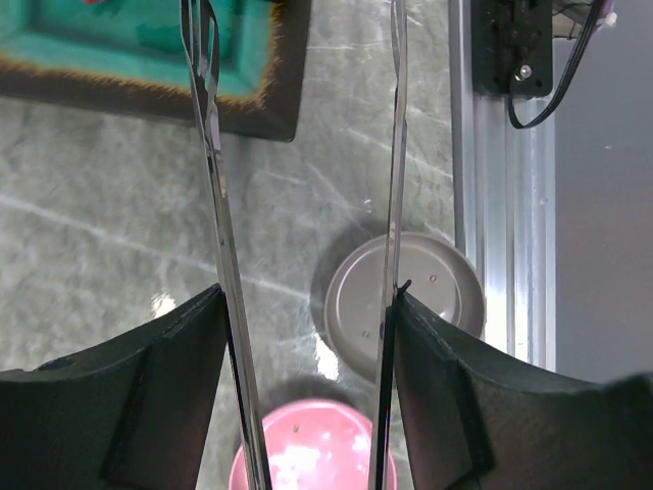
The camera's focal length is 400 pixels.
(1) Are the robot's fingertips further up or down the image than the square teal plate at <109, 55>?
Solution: Down
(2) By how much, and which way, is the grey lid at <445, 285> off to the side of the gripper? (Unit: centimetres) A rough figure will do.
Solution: 9 centimetres right
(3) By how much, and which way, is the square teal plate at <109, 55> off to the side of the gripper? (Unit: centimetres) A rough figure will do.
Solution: 13 centimetres left
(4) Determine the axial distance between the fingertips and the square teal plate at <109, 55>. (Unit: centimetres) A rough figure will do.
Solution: Around 16 centimetres
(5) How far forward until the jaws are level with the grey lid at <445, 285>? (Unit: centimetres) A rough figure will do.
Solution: Around 9 centimetres
